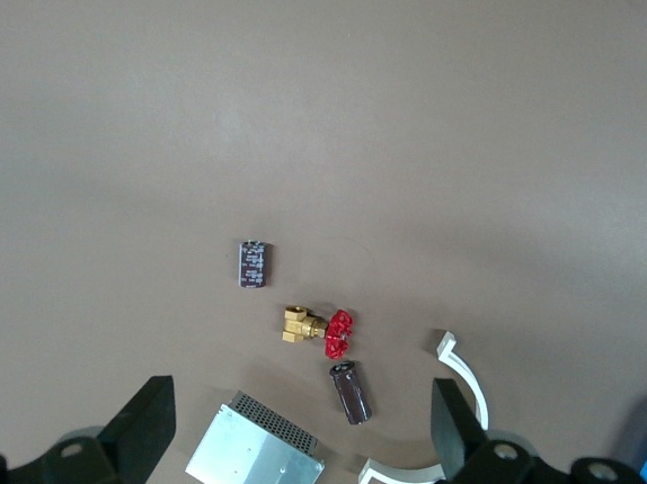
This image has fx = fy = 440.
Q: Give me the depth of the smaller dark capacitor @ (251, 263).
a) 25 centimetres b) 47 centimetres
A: b
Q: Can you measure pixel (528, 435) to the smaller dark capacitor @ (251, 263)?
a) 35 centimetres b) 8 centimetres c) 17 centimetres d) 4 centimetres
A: a
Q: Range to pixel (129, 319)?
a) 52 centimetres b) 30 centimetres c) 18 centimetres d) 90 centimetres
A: a
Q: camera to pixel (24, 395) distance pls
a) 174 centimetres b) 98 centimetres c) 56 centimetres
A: c
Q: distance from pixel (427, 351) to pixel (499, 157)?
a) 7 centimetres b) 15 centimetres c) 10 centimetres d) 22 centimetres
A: d
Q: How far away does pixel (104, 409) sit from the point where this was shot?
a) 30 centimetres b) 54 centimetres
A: b
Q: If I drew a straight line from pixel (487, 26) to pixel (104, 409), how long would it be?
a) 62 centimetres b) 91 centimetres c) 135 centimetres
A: a
